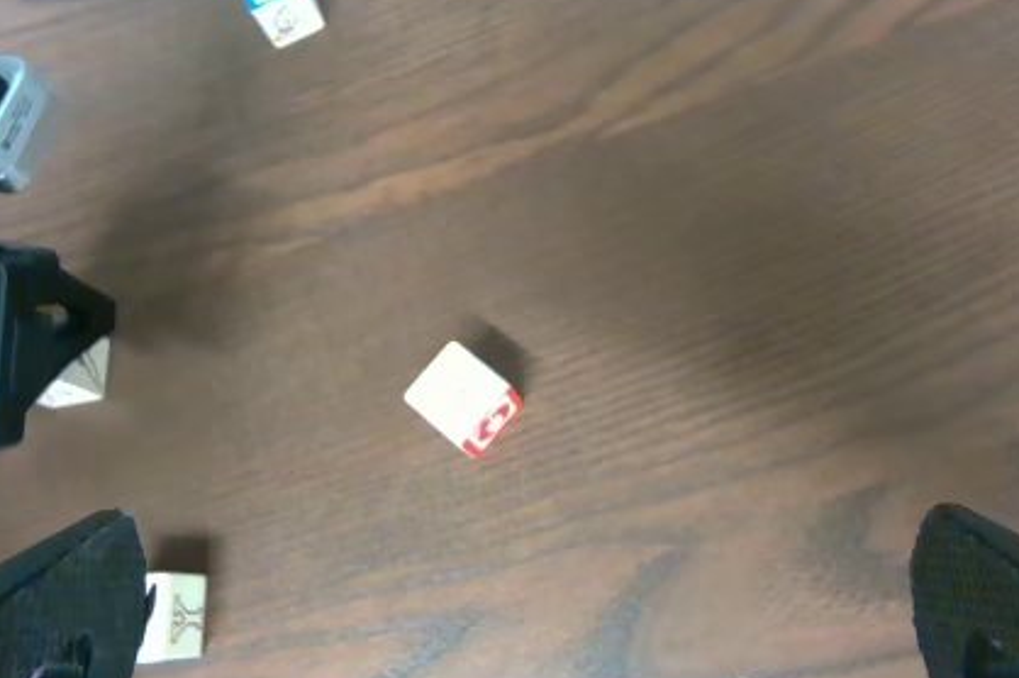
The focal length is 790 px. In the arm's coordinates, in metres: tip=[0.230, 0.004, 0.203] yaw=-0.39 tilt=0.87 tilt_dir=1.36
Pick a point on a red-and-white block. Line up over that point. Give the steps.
Red-and-white block: at (461, 396)
Where the gripper would land: (637, 618)
Offset right in the picture ≈ -0.061 m
Offset up in the picture ≈ 0.077 m
Picture right, in the arm's axes = (cos(yaw), sin(yaw)) = (cos(-0.39), sin(-0.39)) = (0.925, -0.380)
Picture up, in the arm's axes = (-sin(yaw), cos(yaw)) = (0.380, 0.925)
Move = offset right · picture right + offset up · picture up = -0.061 · (0.925, -0.380) + 0.077 · (0.380, 0.925) = (-0.027, 0.094) m
Target = tip + move = (0.230, 0.004) + (-0.027, 0.094) = (0.203, 0.098) m
Distance to move = √((-0.027)² + 0.094²) = 0.098 m
Already lined up (within 0.02 m)? 0.098 ≥ 0.02, so no
